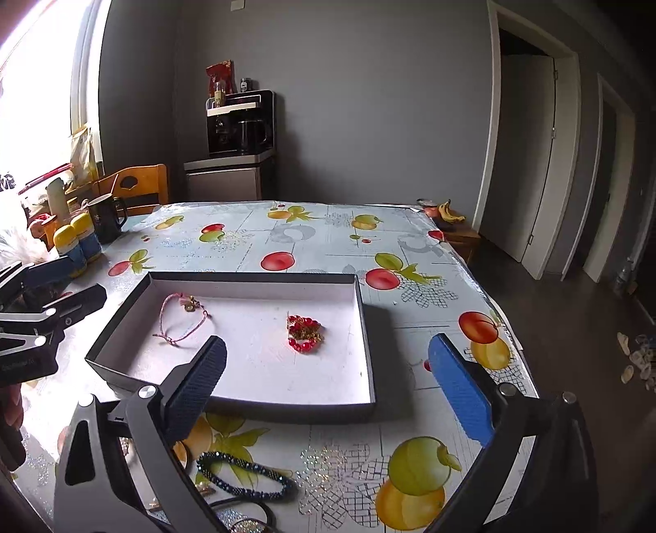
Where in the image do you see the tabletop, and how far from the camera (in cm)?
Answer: <312, 242>, 45.8 centimetres
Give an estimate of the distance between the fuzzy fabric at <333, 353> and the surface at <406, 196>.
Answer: I can't tell, because I don't see any fuzzy fabric.
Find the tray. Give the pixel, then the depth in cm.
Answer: <342, 348>, 25.5 centimetres
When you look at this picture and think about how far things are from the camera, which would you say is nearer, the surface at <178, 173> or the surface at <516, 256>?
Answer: the surface at <178, 173>
